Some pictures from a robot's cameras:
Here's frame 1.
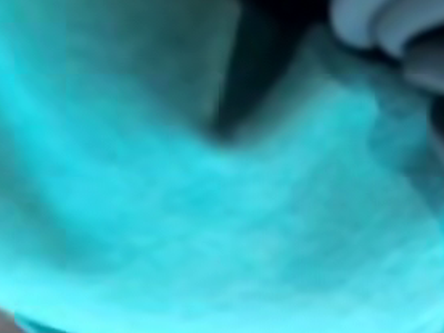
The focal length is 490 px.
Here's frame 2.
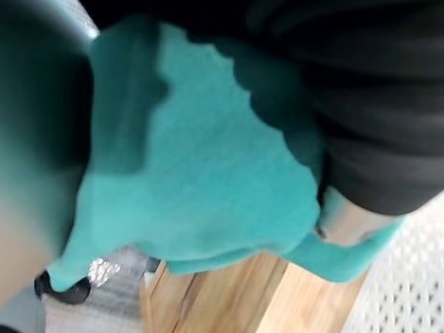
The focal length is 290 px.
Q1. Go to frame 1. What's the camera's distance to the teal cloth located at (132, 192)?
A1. 7.6 cm from the camera.

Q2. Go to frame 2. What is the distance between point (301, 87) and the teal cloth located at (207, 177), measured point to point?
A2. Roughly 3.0 cm.

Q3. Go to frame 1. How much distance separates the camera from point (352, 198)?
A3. Estimated at 7.1 cm.

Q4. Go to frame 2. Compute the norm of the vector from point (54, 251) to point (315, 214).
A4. Best guess: 7.1 cm.

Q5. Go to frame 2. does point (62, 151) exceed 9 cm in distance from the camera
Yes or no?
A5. no

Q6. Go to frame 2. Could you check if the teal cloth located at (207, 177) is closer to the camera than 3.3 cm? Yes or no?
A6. no

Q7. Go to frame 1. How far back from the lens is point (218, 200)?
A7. Approximately 7.3 cm.

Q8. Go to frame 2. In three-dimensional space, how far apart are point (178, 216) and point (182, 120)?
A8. Around 2.7 cm, point to point.

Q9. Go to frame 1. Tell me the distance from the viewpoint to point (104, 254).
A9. About 7.9 cm from the camera.

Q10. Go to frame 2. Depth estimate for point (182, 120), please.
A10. I'd estimate 6.3 cm.

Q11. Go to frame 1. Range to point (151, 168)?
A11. Maybe 7.4 cm.

